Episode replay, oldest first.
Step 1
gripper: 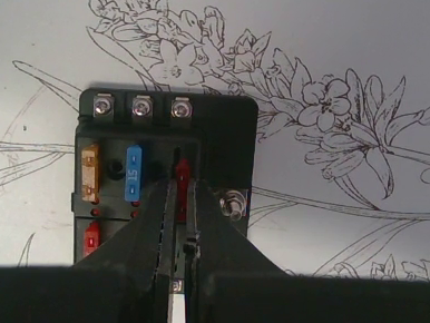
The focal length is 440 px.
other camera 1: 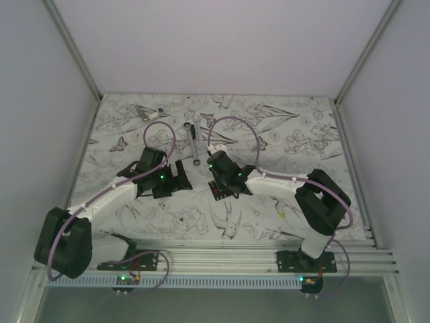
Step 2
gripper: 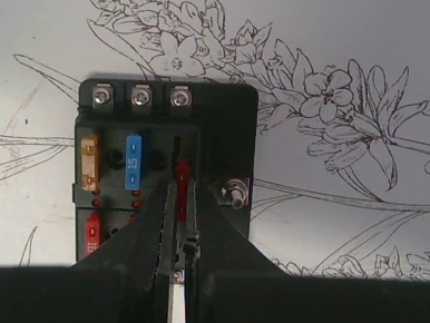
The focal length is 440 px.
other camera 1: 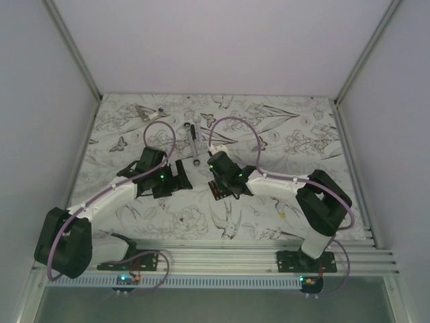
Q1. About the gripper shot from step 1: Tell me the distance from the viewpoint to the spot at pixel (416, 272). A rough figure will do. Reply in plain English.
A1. The camera sees the spot at pixel (416, 272) at a depth of 20 cm.

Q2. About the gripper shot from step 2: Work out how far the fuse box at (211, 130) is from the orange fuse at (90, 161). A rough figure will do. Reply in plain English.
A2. The 3D distance between the fuse box at (211, 130) and the orange fuse at (90, 161) comes to 5 cm.

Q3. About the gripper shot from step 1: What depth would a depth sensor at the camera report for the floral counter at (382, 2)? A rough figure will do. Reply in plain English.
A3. The camera sees the floral counter at (382, 2) at a depth of 17 cm.

